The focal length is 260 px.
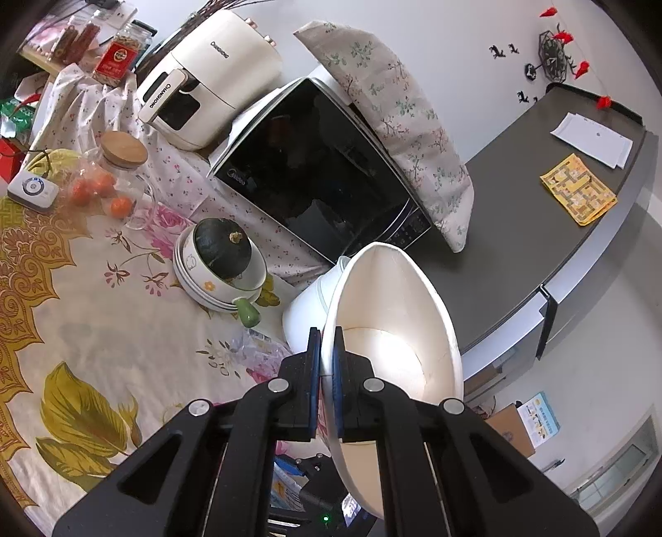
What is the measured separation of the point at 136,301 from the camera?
272 mm

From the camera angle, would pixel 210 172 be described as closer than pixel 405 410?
No

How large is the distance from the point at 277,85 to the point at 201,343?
54.4 centimetres

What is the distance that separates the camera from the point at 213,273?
332 mm

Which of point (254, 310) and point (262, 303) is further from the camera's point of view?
point (262, 303)

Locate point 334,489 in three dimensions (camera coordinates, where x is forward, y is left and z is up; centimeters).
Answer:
(13.4, -0.6, -15.5)

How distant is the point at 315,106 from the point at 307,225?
245mm

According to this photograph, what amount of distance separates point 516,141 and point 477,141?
0.551 ft

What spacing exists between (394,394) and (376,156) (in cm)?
46.1

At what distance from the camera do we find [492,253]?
604mm

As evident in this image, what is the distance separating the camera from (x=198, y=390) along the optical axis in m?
0.27

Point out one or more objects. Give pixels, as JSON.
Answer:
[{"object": "white paper bowl", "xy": [397, 322]}]

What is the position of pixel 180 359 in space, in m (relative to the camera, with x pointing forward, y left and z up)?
(0.280, 0.190, -0.113)

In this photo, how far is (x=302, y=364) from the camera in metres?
0.09

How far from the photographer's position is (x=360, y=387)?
78mm

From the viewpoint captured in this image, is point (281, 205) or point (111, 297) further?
point (281, 205)

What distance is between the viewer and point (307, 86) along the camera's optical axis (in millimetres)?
333

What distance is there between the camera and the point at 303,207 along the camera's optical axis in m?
0.50
